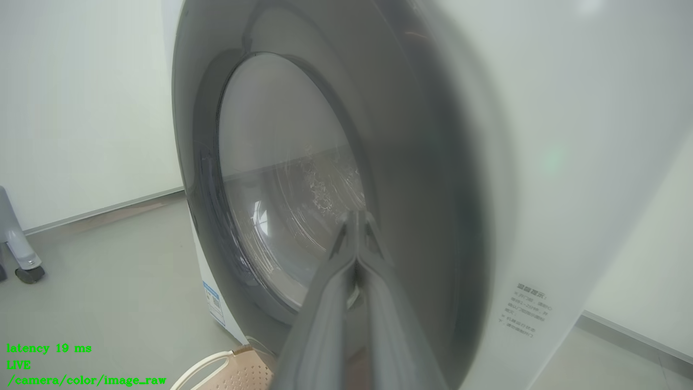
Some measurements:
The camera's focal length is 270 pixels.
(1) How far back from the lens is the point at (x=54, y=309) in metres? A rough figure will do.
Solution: 0.61
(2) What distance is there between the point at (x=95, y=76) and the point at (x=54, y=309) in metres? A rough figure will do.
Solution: 0.68
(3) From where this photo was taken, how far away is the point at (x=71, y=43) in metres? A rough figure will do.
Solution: 0.70
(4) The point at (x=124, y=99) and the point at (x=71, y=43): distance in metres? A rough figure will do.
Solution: 0.19
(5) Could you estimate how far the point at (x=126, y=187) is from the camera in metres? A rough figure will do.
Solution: 0.94
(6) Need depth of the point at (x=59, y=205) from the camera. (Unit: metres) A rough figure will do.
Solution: 0.82
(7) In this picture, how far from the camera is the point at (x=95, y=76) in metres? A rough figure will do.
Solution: 0.77
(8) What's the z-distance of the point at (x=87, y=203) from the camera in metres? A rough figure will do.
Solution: 0.87
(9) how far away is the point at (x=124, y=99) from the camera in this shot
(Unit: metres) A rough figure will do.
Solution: 0.84
